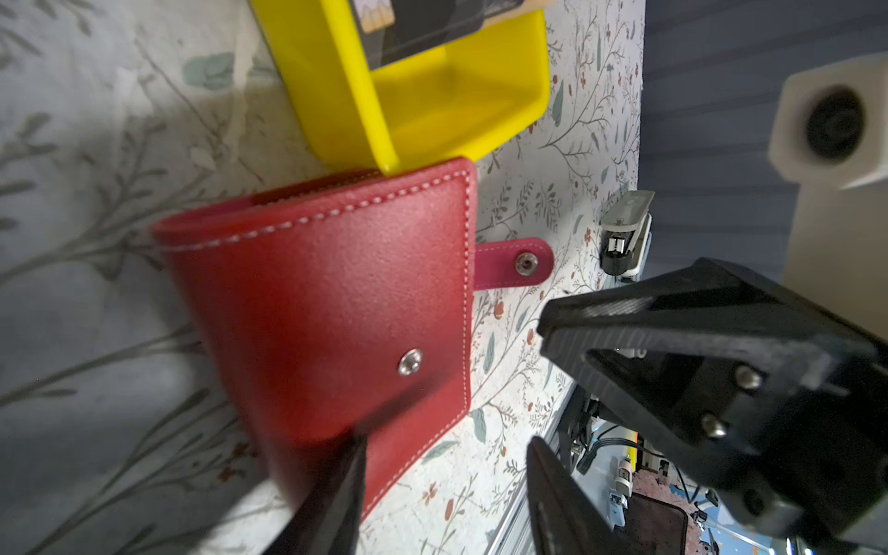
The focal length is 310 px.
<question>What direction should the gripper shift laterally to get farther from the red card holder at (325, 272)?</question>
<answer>right</answer>
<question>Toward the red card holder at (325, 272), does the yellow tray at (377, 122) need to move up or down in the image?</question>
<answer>down</answer>
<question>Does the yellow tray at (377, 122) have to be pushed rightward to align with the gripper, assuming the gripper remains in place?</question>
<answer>yes</answer>
